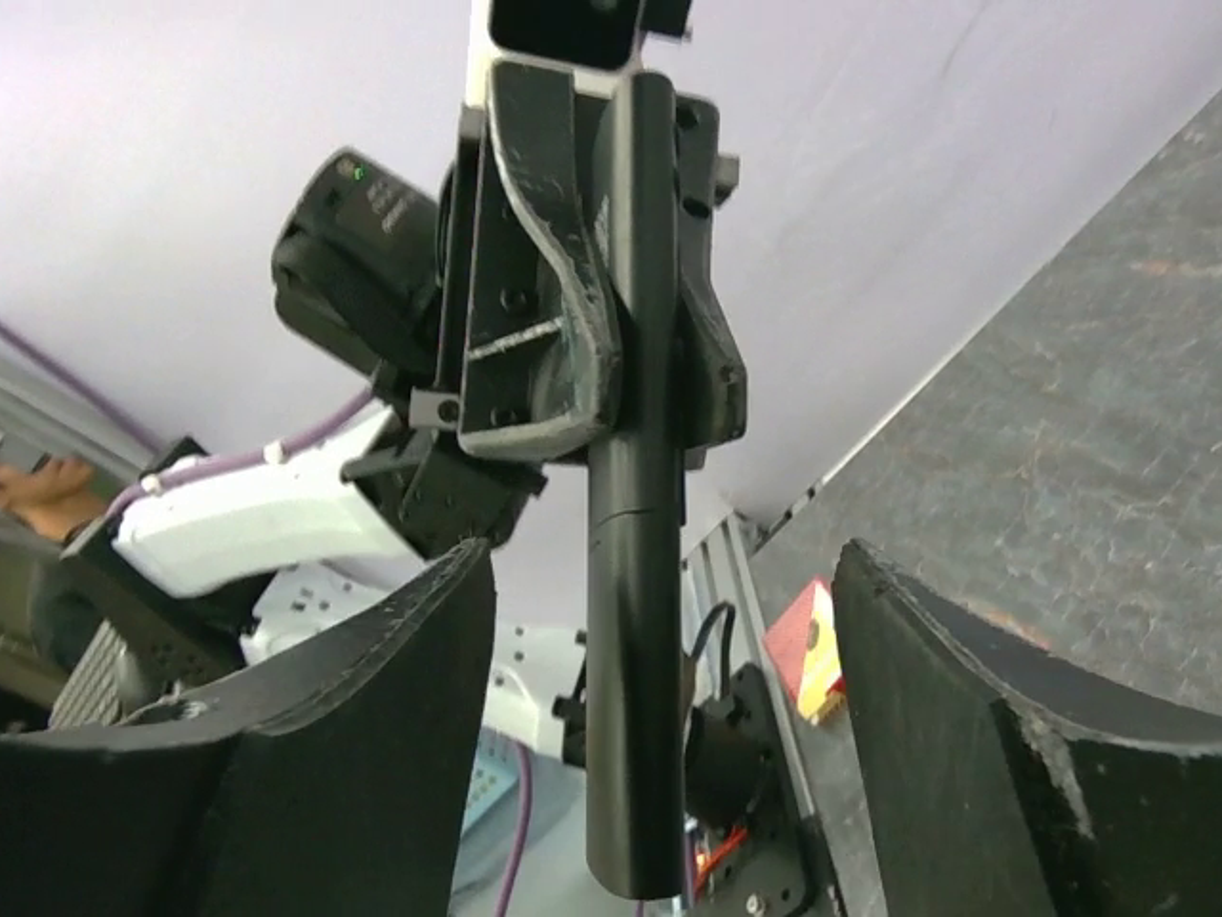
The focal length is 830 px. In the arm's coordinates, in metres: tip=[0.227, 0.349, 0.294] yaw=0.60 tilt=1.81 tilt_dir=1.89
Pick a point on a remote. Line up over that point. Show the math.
Remote: pixel (632, 669)
Going straight down, the gripper lands at: (665, 554)
Offset right in the image ≈ -0.009 m
Offset up in the image ≈ -0.020 m
Image right, in the arm's axes = (cos(yaw), sin(yaw)) = (cos(0.60), sin(0.60)) = (0.825, 0.565)
Image up, in the arm's axes = (-sin(yaw), cos(yaw)) = (-0.565, 0.825)
Move = offset right × image right + offset up × image up = -0.009 × (0.825, 0.565) + (-0.020) × (-0.565, 0.825) = (0.004, -0.022) m
Goal = tip + move = (0.227, 0.349) + (0.004, -0.022) = (0.231, 0.327) m
Distance to move = √(0.004² + (-0.022)²) = 0.022 m
Already lined up (within 0.02 m)? 0.022 ≥ 0.02, so no
